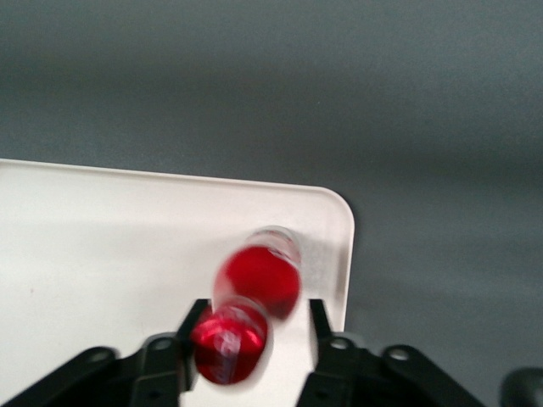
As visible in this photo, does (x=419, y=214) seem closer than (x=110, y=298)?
Yes

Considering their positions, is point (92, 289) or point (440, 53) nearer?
point (440, 53)

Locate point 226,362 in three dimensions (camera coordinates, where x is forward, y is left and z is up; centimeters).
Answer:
(11.7, 1.8, -5.7)

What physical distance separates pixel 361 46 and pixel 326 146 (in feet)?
0.309

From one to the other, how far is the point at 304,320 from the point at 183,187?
6.47 inches

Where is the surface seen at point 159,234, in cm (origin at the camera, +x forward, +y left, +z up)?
(30.6, 10.8, -2.9)

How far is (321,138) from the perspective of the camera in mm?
293

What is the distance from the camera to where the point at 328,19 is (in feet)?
0.953

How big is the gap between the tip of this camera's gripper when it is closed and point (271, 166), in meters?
0.167

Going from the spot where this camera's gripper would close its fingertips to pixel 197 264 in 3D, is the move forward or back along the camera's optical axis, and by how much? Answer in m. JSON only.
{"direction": "forward", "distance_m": 0.149}

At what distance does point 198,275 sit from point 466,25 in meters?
0.326

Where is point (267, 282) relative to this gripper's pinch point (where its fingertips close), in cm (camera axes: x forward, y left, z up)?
(1.0, -0.6, 1.4)

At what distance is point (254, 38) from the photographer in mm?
295

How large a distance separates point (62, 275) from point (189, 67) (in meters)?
0.233

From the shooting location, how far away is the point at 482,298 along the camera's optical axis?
0.287 metres

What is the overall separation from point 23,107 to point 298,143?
268mm

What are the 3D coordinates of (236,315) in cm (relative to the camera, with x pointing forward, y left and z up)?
(12.1, 1.4, -4.2)

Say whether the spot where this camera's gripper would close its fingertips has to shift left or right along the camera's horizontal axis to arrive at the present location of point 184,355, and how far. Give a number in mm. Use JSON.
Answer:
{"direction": "left", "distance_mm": 23}

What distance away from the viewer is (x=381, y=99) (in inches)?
11.37

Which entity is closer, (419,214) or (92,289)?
(419,214)

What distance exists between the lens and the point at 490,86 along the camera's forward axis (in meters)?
0.282

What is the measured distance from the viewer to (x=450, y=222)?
0.287 metres

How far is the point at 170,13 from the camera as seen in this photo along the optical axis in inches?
11.82

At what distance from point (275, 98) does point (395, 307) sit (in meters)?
0.217

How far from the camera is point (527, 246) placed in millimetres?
283
